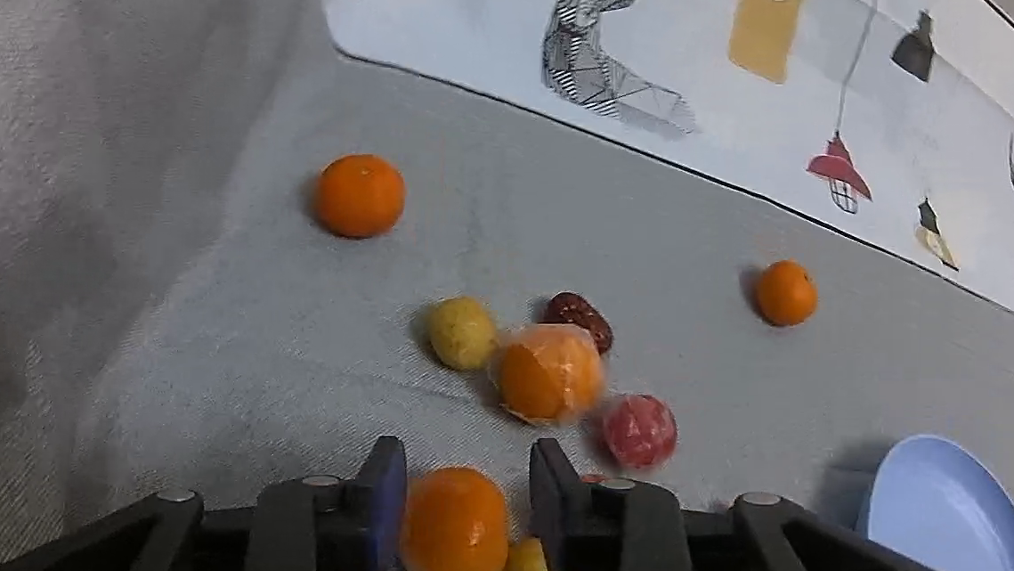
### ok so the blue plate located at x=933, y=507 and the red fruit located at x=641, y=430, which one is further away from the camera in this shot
blue plate

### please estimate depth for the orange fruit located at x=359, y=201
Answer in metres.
0.271

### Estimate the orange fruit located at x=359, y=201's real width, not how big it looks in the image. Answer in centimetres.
3.8

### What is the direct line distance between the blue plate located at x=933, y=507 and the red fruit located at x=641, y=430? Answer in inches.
8.7

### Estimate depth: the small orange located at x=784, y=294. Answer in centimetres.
35.1

